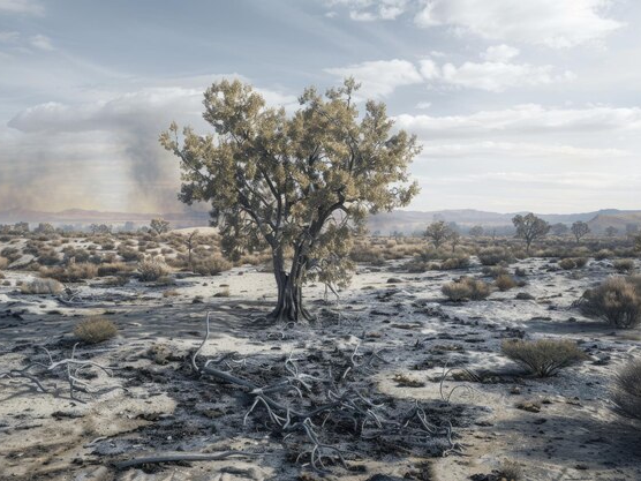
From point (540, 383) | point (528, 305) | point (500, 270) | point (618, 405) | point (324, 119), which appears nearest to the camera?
point (618, 405)

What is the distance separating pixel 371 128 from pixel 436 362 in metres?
8.54

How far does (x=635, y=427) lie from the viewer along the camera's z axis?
785 cm

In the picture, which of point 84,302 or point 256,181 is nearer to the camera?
point 256,181

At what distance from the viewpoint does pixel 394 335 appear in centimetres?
1577

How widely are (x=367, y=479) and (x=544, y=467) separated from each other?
2.57m

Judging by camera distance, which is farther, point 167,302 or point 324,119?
point 167,302

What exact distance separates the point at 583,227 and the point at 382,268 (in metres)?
52.6

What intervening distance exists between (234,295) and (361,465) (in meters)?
18.8

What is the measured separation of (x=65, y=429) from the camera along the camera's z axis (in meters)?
7.97

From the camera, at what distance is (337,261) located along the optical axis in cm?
1848

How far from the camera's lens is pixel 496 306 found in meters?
21.0

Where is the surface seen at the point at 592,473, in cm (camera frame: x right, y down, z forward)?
(375, 322, 662)

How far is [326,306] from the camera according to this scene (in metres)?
21.1

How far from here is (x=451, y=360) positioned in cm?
1270

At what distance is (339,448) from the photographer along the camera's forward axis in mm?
7666

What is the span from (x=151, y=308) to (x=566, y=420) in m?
16.4

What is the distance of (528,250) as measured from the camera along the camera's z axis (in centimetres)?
4926

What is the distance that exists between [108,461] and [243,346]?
279 inches

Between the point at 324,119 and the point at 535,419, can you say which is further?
the point at 324,119

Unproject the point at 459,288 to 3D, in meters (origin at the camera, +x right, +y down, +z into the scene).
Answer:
(6.62, 2.30, 22.71)

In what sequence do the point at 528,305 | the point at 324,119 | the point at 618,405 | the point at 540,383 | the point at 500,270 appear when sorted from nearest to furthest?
1. the point at 618,405
2. the point at 540,383
3. the point at 324,119
4. the point at 528,305
5. the point at 500,270

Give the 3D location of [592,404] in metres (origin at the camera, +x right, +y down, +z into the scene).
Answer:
(5.39, 3.25, 9.50)
